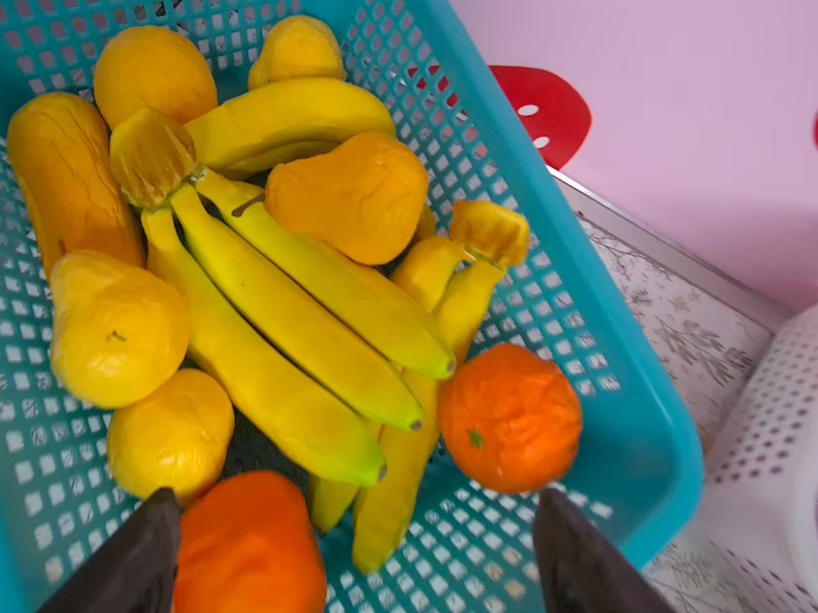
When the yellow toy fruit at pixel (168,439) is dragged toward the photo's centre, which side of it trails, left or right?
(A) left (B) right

(A) left

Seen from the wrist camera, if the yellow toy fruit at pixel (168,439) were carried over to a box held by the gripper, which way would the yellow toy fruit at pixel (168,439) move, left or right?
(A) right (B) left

(A) right

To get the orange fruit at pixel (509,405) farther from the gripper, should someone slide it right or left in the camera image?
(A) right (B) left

(A) right

